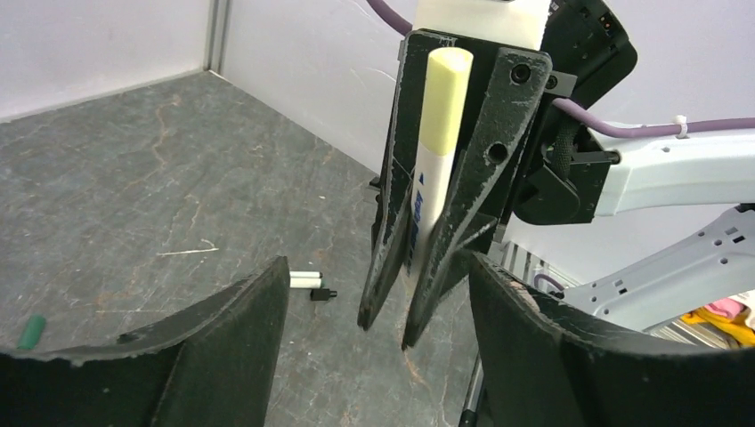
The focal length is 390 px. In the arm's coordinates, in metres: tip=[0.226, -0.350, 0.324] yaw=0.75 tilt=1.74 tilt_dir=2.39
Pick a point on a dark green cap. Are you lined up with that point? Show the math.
Dark green cap: at (32, 332)
Where the gripper would land, going straight down: (378, 262)
Error right in the picture ~ -0.228 m
Error up in the picture ~ 0.099 m (as if seen from straight overhead; perspective puts the point's pixel below the landing spot)
Picture right, in the arm's axes = (cos(yaw), sin(yaw)) = (cos(0.75), sin(0.75)) = (0.732, 0.682)
Picture up, in the arm's axes = (-sin(yaw), cos(yaw)) = (-0.682, 0.732)
Move = error right * picture right + error up * picture up = -0.228 * (0.732, 0.682) + 0.099 * (-0.682, 0.732) = (-0.234, -0.083) m
Goal = tip + move = (0.226, -0.350) + (-0.234, -0.083) = (-0.008, -0.433) m
Length of the move = sqrt((-0.234)**2 + (-0.083)**2) = 0.248 m
Lined up (within 0.02 m)? 0.248 >= 0.02, so no
